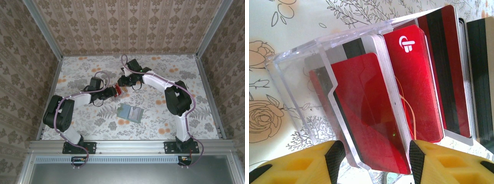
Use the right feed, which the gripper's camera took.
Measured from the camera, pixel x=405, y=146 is 9.2cm away.
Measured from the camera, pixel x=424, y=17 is 10.7cm away.
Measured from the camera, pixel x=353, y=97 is 8.6cm away.
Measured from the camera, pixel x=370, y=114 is 8.8cm away.
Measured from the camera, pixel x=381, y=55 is 7.7cm away.
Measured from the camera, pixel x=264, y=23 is 9.2cm away.
